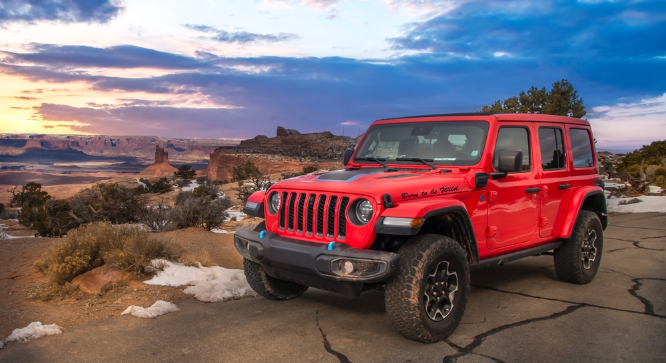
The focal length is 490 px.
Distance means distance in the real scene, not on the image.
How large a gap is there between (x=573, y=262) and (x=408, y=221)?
11.1 ft

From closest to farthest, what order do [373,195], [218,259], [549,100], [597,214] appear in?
[373,195]
[597,214]
[218,259]
[549,100]

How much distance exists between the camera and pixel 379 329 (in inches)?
186

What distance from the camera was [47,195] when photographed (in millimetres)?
29891

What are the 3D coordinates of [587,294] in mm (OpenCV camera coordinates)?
(3154, 1398, 6051)

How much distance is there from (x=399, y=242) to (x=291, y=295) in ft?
6.12

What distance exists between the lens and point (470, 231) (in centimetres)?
475

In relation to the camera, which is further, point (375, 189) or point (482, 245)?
point (482, 245)

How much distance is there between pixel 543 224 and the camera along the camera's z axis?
591cm

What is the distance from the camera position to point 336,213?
4.32 m

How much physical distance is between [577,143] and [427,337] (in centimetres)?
409

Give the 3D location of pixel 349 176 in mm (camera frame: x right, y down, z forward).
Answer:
(162, -50, 4863)

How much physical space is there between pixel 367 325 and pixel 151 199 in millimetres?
31308

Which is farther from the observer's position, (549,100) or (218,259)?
(549,100)

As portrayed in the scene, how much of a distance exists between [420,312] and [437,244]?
1.96 ft

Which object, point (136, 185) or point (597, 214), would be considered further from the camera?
point (136, 185)

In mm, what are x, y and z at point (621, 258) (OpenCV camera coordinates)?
(4849, 1295, 8227)

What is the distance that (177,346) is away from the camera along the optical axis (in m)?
4.32

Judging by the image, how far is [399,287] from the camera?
13.6ft

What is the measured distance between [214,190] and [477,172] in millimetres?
24275

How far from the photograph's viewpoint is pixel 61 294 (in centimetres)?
591

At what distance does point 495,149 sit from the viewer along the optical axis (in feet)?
17.6

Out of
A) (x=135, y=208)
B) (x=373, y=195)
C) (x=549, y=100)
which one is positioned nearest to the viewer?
(x=373, y=195)
